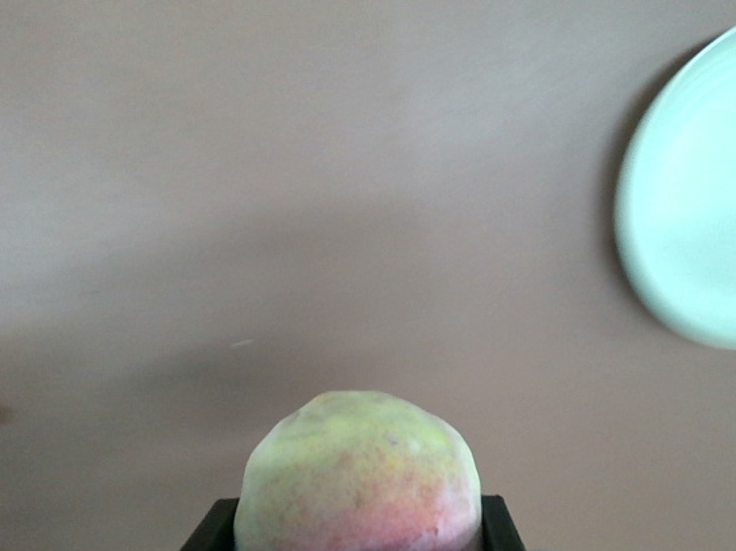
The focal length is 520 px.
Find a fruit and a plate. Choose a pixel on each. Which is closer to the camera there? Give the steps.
Fruit: pixel (359, 512), depth ≈ 12.5 cm
Plate: pixel (719, 191), depth ≈ 37.2 cm
Depths: 12.5 < 37.2
Closer to the camera: fruit
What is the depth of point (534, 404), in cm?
42.4
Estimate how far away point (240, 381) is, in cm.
41.2
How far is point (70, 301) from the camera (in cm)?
39.1
